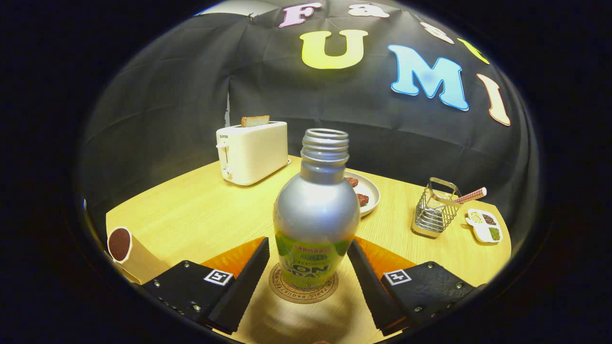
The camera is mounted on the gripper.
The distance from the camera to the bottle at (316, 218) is eight centimetres.
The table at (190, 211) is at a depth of thirty centimetres.
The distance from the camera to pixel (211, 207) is thirty-one centimetres.
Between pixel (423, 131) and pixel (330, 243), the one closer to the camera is pixel (330, 243).
